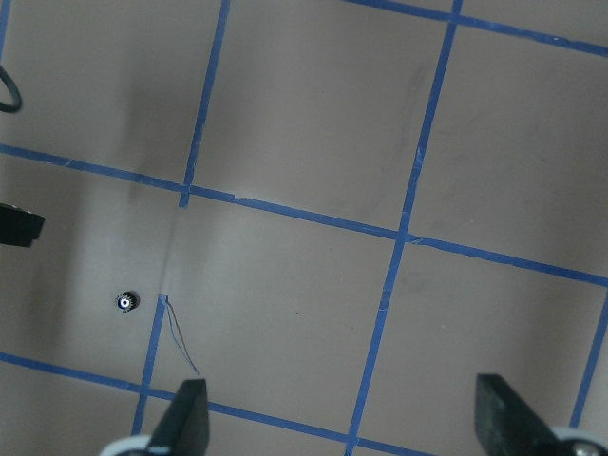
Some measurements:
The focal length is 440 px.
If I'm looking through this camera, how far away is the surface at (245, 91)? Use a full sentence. Measured from the camera, the surface at (245, 91) is 48.7 cm away.
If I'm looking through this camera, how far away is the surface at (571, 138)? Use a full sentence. Measured from the camera, the surface at (571, 138) is 47.5 cm away.
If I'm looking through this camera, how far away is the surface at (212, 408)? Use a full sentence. Measured from the camera, the surface at (212, 408) is 51.3 cm away.
